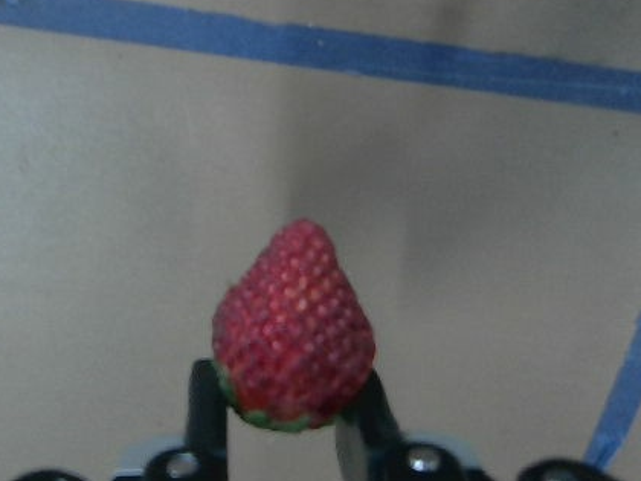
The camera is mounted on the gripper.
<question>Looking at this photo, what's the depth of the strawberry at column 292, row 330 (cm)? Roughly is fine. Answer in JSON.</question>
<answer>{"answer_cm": 13}</answer>
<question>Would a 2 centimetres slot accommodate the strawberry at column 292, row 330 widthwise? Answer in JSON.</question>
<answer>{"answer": false}</answer>
